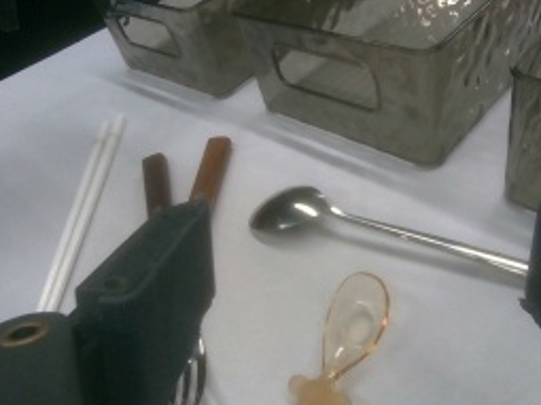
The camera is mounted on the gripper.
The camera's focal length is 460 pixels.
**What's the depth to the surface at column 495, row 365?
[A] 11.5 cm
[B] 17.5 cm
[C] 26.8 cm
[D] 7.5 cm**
B

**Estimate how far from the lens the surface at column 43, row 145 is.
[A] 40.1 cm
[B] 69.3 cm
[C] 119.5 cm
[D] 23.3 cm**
A

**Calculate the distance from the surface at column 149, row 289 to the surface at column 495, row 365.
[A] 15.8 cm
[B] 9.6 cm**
A

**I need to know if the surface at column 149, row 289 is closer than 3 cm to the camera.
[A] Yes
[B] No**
B

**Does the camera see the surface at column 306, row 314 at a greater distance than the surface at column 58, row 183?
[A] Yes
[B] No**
B

